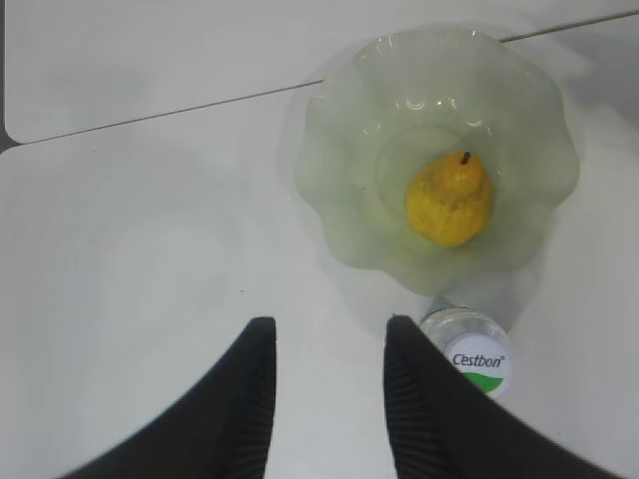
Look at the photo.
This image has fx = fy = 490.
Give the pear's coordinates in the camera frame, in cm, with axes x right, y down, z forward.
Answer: (9.6, -1.7, 36.4)
